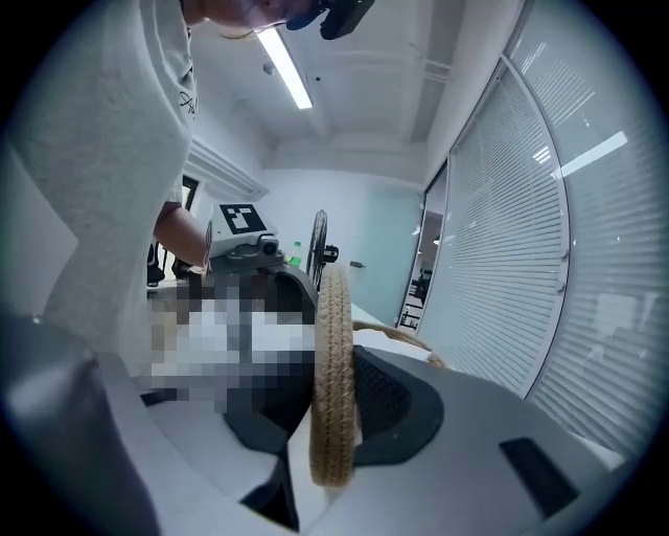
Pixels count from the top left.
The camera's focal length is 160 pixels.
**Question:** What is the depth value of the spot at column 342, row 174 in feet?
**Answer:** 7.9

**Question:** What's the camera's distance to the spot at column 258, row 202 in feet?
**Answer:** 9.1

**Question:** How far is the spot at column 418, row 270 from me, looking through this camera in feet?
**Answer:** 7.3

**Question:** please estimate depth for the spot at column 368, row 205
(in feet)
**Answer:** 7.6

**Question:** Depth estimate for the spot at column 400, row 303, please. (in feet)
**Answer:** 7.3

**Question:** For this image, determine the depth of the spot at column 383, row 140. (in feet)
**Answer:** 7.6

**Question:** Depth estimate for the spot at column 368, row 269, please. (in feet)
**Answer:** 7.6

